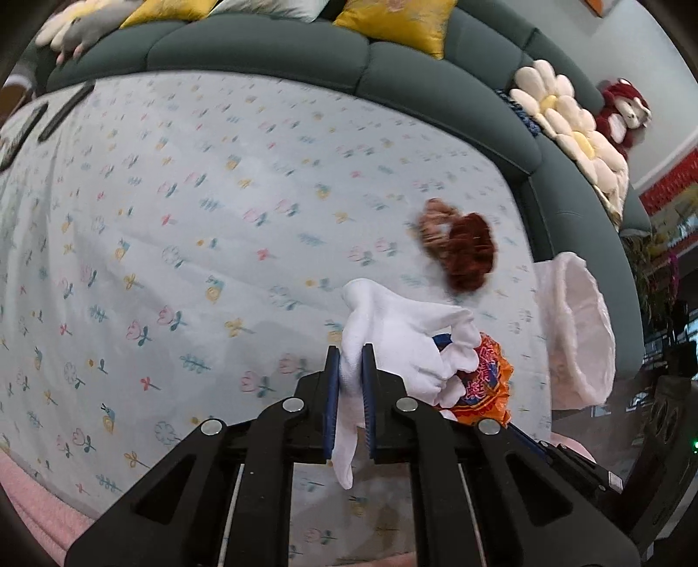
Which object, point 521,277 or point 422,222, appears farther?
point 521,277

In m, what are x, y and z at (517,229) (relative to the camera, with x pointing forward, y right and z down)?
(0.338, 0.248, -0.079)

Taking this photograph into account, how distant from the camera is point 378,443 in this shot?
0.064m

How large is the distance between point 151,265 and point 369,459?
22.3 centimetres

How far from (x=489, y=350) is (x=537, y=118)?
1.351 m

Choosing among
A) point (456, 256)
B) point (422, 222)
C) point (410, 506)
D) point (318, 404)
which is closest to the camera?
point (318, 404)

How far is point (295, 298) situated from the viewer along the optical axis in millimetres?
200

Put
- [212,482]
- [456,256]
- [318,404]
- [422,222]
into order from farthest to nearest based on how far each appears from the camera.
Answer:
[422,222] → [456,256] → [318,404] → [212,482]

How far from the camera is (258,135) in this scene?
256 mm

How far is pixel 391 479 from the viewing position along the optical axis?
16.4 cm

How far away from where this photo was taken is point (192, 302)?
17.2cm

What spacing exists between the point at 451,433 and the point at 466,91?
97.6cm

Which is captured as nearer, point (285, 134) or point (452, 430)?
point (452, 430)

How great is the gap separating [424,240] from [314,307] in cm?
13.2

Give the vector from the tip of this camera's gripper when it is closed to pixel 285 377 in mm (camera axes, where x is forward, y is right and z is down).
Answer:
(43, -44, 31)

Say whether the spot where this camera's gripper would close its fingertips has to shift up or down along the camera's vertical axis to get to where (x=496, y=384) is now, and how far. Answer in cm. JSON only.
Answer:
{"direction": "down", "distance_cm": 2.9}

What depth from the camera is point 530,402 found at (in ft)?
0.753

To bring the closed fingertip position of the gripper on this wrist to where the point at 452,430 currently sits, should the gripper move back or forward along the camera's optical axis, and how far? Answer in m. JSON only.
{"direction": "back", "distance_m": 0.067}

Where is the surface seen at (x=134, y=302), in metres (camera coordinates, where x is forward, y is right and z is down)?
(0.154, -0.164, 0.015)

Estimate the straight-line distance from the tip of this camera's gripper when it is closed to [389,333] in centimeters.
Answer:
2.2

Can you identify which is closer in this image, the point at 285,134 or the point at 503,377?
the point at 503,377

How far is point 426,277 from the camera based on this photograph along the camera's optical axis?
24.7cm

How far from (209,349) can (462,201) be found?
322 millimetres

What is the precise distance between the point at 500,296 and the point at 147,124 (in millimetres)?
475

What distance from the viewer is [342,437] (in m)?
0.128

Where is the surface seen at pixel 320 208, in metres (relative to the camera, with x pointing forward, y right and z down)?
(0.240, -0.027, -0.068)

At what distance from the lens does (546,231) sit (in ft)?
2.181
